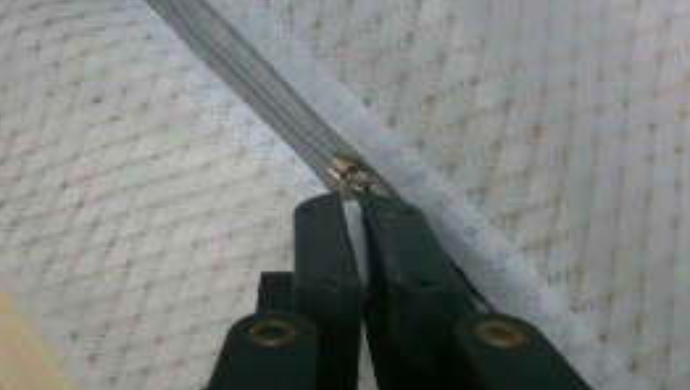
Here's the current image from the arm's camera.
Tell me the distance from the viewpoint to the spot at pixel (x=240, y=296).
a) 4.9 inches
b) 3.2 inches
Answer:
a
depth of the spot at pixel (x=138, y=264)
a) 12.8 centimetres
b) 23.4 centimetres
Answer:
a
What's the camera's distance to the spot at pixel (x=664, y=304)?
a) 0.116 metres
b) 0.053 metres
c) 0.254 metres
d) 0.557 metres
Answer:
a
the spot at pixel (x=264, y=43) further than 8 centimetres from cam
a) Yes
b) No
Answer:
a
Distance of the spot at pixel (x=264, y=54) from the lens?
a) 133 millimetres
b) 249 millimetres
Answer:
a
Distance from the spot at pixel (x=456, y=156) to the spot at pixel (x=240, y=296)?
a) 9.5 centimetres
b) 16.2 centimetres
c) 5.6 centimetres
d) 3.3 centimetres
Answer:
c
